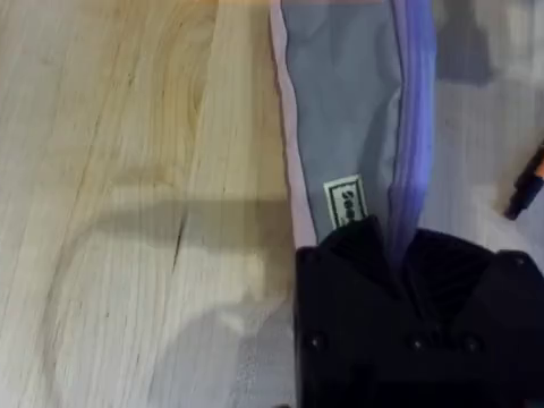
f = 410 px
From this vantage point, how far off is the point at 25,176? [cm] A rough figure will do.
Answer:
26 cm
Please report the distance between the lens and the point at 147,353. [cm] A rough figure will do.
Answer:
24 cm
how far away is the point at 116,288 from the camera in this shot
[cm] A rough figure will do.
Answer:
25 cm
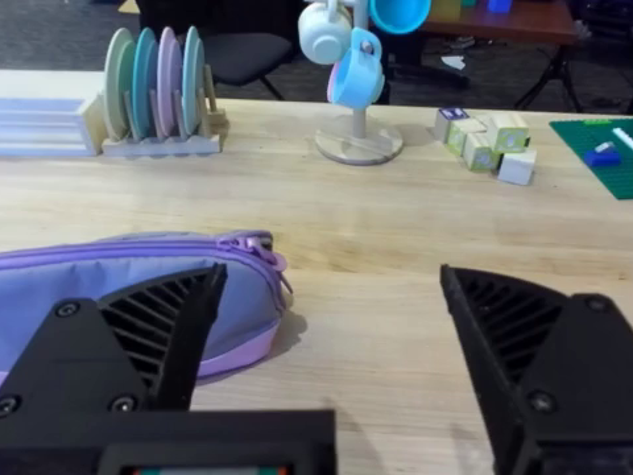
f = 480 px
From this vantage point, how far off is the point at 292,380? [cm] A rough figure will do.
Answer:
33 cm
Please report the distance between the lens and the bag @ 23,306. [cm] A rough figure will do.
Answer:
27 cm
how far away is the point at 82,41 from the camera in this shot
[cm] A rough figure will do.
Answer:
300 cm
